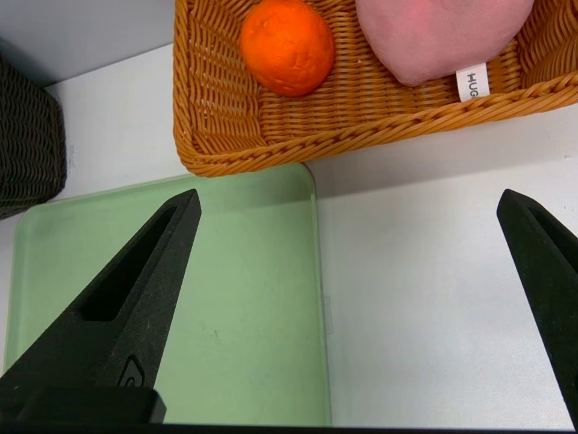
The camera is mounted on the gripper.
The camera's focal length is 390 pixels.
depth of the surface at [375, 337]: 31 centimeters.
depth at the surface at [103, 371]: 7 centimeters.
the surface at [478, 36] to the surface at [375, 337] straight line: 23 centimeters.
the surface at [147, 110] rearward offset from the surface at [468, 200]: 16 centimeters.
farther from lens, the surface at [478, 36] or the surface at [251, 344]: The surface at [251, 344].
Distance (the surface at [251, 344], the surface at [147, 110]): 29 centimeters.
distance camera to the surface at [111, 409]: 6 centimeters.
